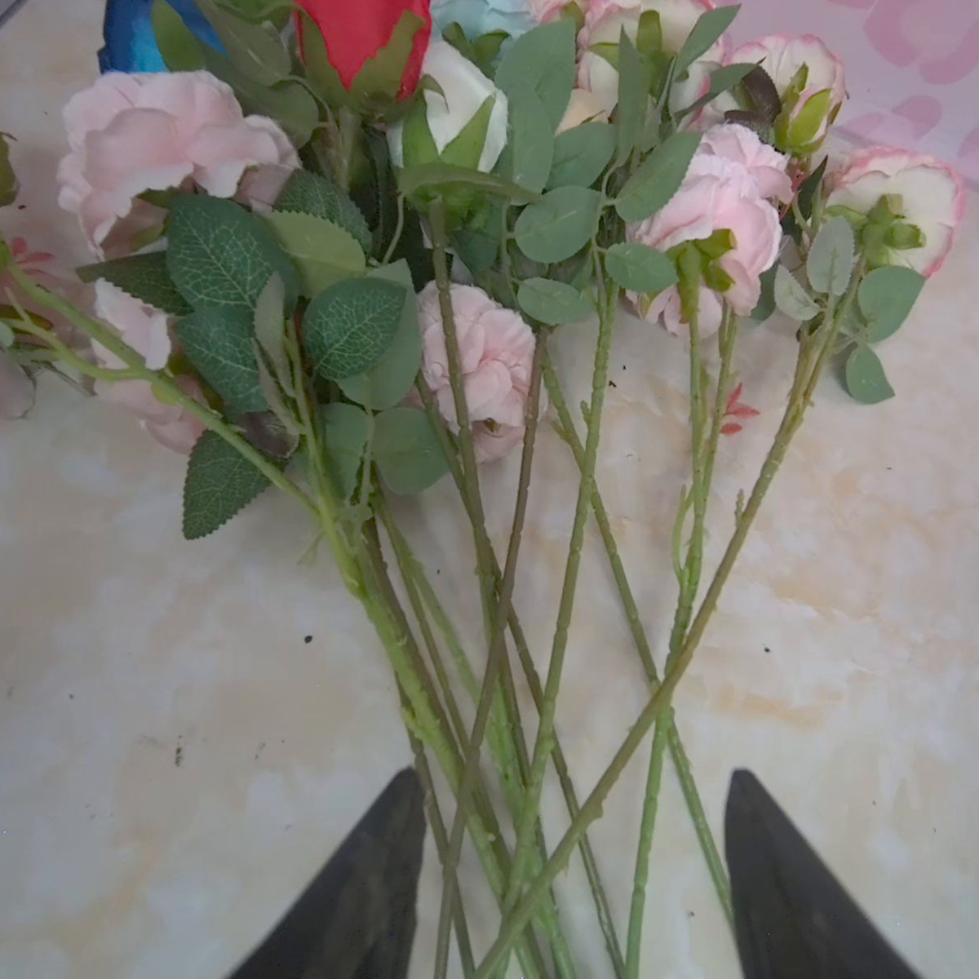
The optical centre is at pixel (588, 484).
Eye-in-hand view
### Could you estimate how far the red rose is from the gripper's fingertips in each direction? Please give signed x, y, z in inches, where the axes are x forward, y right, z down.
3.6, -2.9, -7.7

### where is the pale pink flower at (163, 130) relative to the camera? answer as x, y, z in inches, using x forward, y right, z down.
6.9, -5.1, -4.2

### vector from the fingertips to the dark blue bloom, camera axes (x forward, y right, z down), in inches?
5.3, -7.2, -8.7

